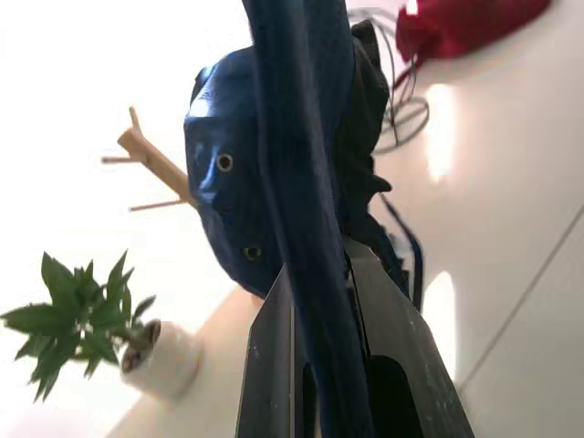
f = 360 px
<question>Estimate, in the real 3D scene, the distance from the small potted plant at (86, 334) to the surface at (112, 299). In inches, please. A rough figure will do. Answer in JSON.</question>
<answer>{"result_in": 2}</answer>
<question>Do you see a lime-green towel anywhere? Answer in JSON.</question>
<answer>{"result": false}</answer>
<question>Tell me the distance from the viewpoint to the wooden pegged rack. In inches, please. A rough figure will do. Answer in JSON.</question>
<answer>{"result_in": 18}</answer>
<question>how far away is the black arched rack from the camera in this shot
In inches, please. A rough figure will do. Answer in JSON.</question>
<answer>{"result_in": null}</answer>
